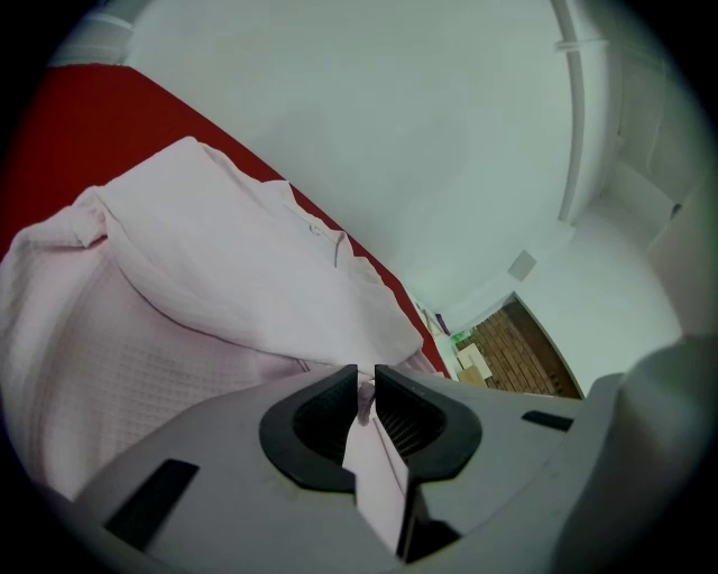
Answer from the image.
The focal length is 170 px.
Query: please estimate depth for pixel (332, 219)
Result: Approximately 47.8 cm.
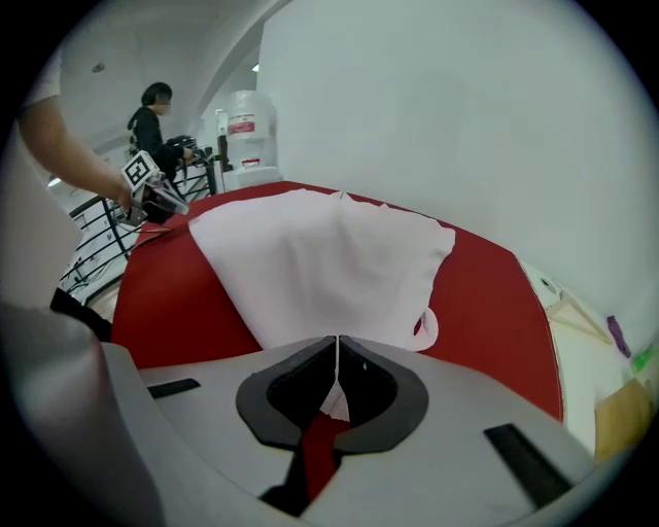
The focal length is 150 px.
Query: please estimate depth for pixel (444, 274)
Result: Approximately 22.8 cm.
